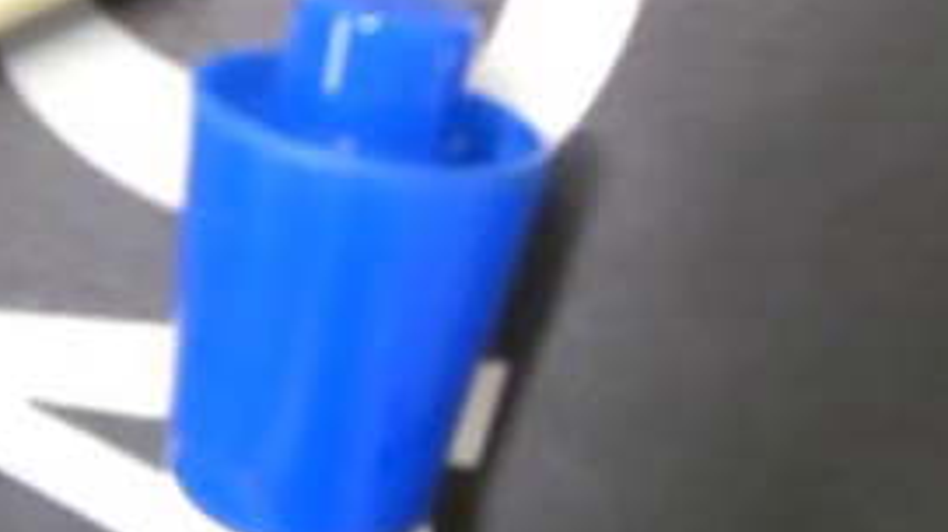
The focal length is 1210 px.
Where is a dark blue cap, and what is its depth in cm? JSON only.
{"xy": [362, 197], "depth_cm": 5.3}
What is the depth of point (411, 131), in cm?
5.7
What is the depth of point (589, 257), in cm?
7.1
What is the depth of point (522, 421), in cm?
7.5
